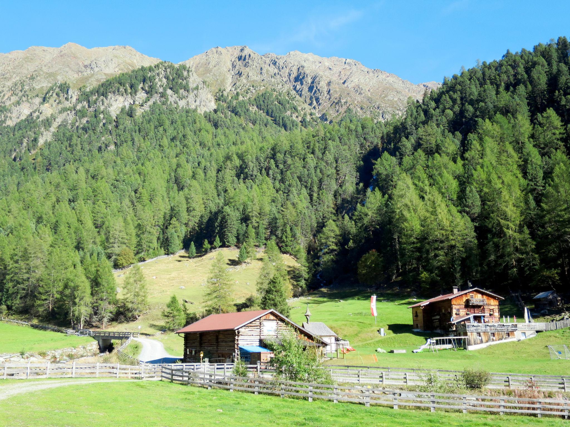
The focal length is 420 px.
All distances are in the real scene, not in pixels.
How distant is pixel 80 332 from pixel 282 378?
61.0 m

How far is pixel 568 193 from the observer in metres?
75.4

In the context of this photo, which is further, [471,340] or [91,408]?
[471,340]

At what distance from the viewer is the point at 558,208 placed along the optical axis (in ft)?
236

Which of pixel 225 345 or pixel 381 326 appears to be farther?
pixel 381 326

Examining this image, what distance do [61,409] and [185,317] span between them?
60684mm

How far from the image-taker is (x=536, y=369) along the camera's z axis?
115 ft

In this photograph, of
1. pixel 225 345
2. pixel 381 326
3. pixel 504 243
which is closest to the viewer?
pixel 225 345

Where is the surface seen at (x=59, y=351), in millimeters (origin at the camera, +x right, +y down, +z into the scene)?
(-30709, 18774, 57594)

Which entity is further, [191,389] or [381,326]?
[381,326]

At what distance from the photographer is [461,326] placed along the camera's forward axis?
56.6m

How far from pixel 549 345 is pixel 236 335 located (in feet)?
110

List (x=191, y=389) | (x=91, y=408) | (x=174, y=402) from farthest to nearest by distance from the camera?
1. (x=191, y=389)
2. (x=174, y=402)
3. (x=91, y=408)

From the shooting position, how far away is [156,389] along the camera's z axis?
28.4 meters

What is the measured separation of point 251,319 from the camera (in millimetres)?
45781

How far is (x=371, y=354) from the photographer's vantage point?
51406 mm

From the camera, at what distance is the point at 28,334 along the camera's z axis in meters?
74.2

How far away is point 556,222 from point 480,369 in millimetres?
55670

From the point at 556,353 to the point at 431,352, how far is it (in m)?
13.0

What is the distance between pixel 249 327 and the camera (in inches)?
1843

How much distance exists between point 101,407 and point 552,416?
74.1 feet

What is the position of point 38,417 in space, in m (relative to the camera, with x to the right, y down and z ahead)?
(-9.68, 8.00, 16.59)

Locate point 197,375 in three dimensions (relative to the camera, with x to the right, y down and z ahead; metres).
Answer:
(-6.64, 12.33, 32.22)
